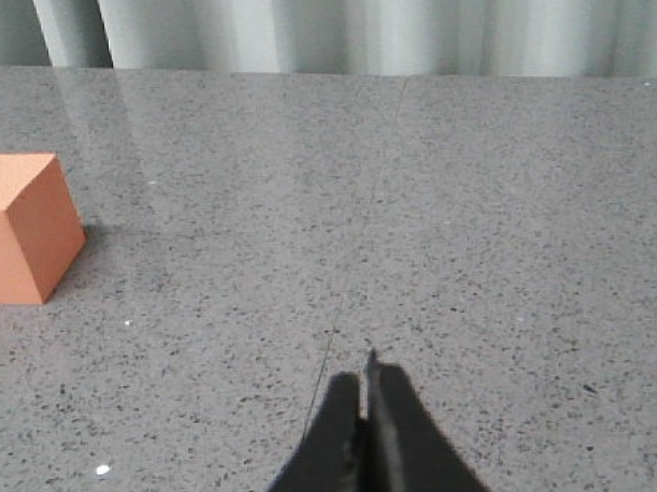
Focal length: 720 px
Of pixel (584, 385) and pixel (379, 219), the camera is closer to pixel (584, 385).
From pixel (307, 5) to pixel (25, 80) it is 26.8 cm.
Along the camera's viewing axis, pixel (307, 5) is 62.3 cm out.
